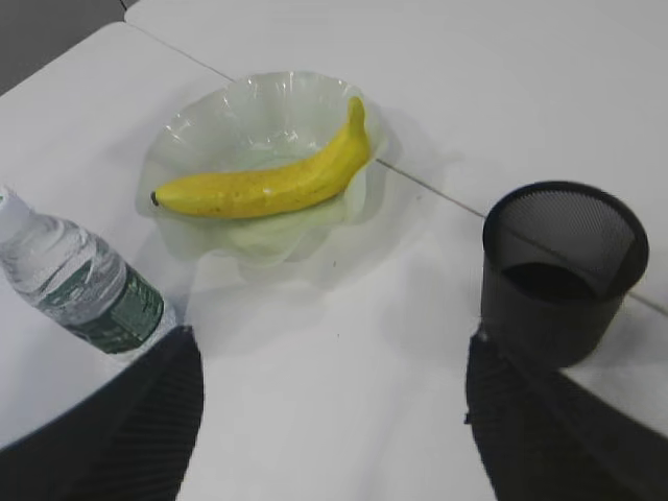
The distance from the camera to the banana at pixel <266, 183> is 44.0cm.
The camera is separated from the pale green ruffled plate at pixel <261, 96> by 50.9cm.
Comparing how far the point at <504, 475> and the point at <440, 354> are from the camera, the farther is the point at <440, 354>.
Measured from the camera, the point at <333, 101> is 47.9cm away.
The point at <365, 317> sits 39.2cm from the camera.
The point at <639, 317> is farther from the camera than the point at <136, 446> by 26.5cm.
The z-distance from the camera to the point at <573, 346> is 30.9cm.
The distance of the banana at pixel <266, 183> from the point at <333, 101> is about 10.6cm.
